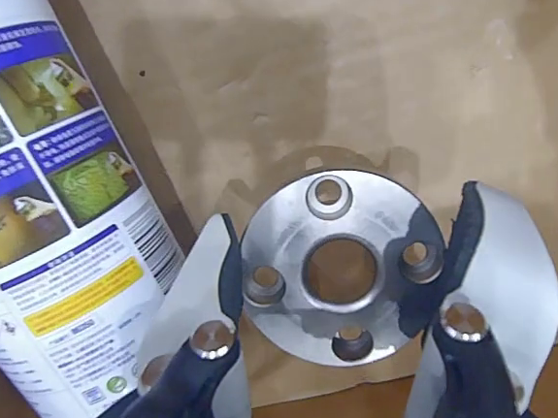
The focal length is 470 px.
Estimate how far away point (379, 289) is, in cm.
12.6
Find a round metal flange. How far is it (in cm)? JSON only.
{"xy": [343, 322], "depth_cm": 12.9}
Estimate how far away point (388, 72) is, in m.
0.15
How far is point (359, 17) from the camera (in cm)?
14.8
